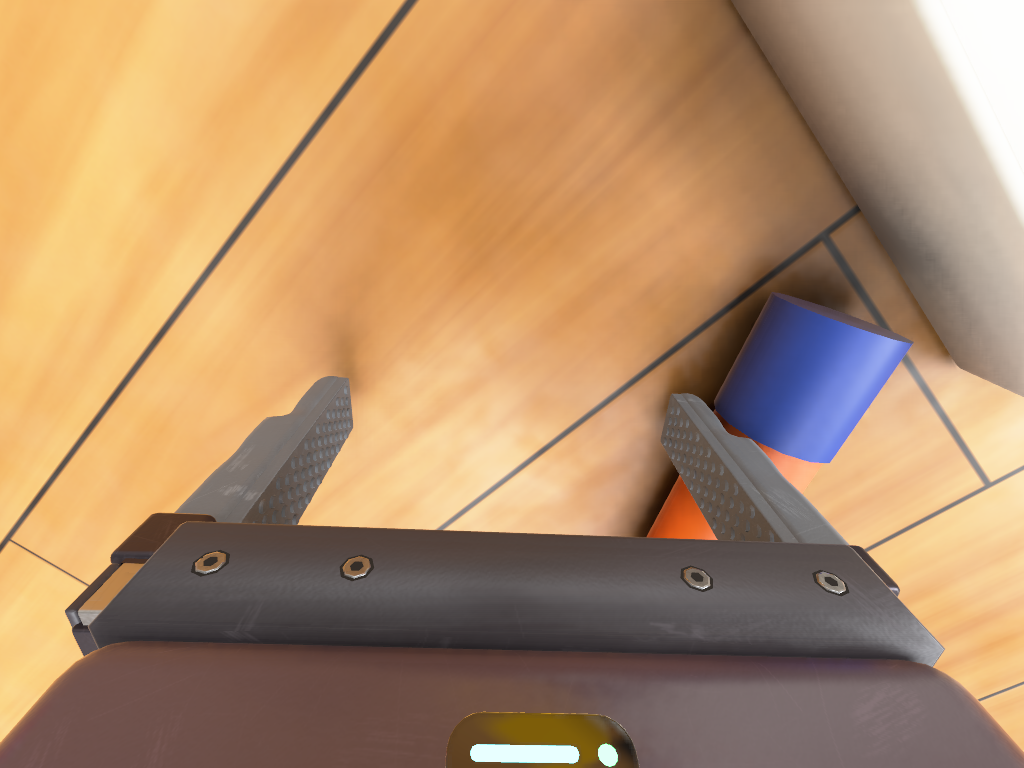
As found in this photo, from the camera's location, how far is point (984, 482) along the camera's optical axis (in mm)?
181

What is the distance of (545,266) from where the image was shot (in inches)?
6.00

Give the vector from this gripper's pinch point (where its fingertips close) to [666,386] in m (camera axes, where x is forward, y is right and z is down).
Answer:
(0.005, 0.057, -0.008)

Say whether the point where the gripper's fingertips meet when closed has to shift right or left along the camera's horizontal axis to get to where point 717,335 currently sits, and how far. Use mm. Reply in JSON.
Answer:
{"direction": "right", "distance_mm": 72}

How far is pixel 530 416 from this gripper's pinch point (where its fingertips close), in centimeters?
1.5

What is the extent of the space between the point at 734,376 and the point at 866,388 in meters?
0.034

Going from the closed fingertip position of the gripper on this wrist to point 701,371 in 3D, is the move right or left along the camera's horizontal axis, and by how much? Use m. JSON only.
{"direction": "right", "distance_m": 0.069}

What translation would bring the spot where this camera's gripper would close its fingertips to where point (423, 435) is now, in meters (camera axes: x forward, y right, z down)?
(0.018, -0.034, 0.011)

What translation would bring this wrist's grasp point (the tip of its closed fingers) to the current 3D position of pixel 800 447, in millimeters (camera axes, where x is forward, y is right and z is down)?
(-28, 85, 9)

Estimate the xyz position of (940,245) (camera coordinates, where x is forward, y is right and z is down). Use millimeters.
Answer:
(119, 110, -36)

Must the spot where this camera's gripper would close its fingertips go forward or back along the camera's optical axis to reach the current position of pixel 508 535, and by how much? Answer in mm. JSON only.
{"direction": "back", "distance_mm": 89}

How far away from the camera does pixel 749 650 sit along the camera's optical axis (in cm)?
6.0

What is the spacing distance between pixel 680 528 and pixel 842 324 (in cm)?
8.3

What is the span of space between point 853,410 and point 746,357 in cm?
3.1

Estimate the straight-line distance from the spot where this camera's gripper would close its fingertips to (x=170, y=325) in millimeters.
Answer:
126

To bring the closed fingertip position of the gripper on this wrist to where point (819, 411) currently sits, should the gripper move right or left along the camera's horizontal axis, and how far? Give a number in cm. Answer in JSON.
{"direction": "right", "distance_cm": 8.7}

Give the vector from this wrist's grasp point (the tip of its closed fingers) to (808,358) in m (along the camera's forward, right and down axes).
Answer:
(-0.036, 0.083, -0.016)

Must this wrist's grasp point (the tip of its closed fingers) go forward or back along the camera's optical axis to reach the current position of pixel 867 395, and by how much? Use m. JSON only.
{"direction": "back", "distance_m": 0.035}

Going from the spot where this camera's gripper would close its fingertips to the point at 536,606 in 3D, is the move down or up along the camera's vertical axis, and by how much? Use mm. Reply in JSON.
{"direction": "down", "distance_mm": 21}

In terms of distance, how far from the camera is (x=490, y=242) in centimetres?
15.0
